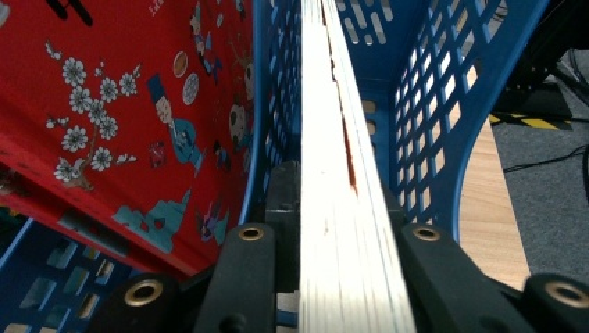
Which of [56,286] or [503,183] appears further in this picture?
[503,183]

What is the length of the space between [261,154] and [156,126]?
4.0 centimetres

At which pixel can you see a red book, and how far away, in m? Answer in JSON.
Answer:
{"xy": [104, 104], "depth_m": 0.088}

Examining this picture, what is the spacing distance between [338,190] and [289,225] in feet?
0.053

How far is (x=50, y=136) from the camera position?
0.073 metres

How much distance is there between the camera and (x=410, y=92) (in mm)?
202

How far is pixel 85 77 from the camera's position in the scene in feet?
0.266

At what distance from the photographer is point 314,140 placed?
92 mm

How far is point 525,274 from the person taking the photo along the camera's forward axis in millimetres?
194

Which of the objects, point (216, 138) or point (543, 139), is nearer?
point (216, 138)

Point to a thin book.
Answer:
(334, 139)

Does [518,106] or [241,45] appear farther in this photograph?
[518,106]

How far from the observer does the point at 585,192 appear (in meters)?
0.918

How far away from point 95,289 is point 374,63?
24.6 cm

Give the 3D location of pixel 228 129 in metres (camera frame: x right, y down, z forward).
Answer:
(-0.037, -0.022, 0.174)

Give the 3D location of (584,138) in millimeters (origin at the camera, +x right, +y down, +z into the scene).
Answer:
(996, -100, 1023)

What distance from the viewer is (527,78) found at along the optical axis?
41.91 inches

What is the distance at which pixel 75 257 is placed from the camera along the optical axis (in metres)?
0.142

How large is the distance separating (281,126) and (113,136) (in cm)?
10.2
